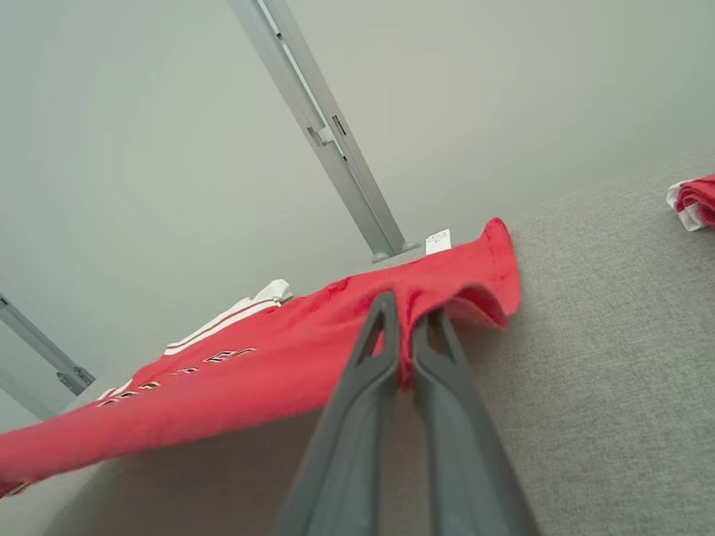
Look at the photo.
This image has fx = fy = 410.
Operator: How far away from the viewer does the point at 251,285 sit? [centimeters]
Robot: 93.0
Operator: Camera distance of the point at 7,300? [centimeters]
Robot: 112.5
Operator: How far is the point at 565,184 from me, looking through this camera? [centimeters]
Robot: 66.3
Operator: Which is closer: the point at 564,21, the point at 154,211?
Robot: point at 564,21
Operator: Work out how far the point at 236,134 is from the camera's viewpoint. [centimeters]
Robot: 75.1
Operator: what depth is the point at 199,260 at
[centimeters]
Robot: 92.5
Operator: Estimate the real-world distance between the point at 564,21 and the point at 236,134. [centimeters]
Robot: 55.3
